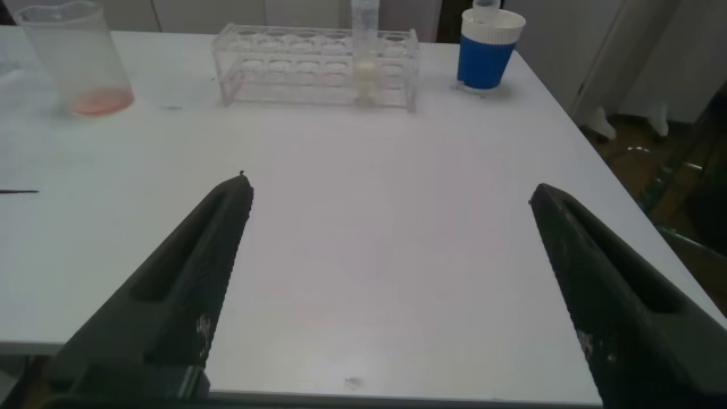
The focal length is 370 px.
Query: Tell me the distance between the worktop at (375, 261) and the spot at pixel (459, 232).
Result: Somewhere around 3.1 in.
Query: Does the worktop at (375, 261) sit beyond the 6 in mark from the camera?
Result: yes
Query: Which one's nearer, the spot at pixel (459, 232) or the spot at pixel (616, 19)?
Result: The spot at pixel (459, 232) sits closer.
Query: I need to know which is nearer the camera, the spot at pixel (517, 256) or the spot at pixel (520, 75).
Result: Looks like the spot at pixel (517, 256).
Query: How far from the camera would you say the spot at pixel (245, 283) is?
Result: Around 10.5 in.
